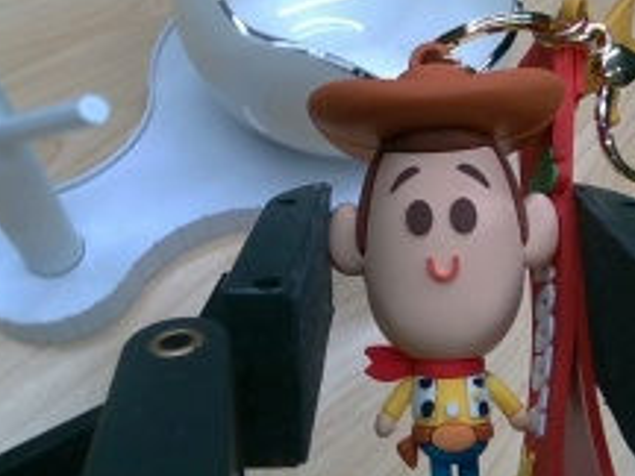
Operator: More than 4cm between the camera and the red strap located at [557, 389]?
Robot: Yes.
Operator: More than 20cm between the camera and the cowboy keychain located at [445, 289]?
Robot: No.
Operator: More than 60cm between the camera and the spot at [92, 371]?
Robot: No.
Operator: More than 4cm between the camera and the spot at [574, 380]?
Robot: Yes.
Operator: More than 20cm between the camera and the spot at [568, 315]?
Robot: No.
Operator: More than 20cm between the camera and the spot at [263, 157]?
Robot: Yes.
